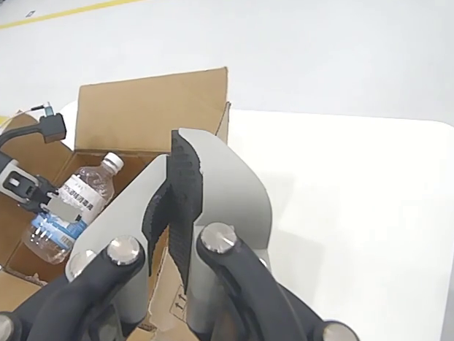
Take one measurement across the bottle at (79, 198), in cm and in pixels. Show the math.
Actual size: about 17.4 cm
Opposite edges: (37, 254), (114, 154)
Apparent size = sqrt((114 - 37)^2 + (254 - 154)^2) = 126 px
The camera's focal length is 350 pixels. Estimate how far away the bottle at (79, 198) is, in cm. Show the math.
Depth = focal length * actual size / apparent size = 350 * 17.4 / 126 = 48.3 cm
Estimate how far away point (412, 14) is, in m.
1.566
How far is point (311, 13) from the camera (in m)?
1.879
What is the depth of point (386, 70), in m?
1.447
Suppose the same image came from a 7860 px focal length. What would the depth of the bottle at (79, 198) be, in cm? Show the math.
Depth = focal length * actual size / apparent size = 7860 * 17.4 / 126 = 1085.4 cm
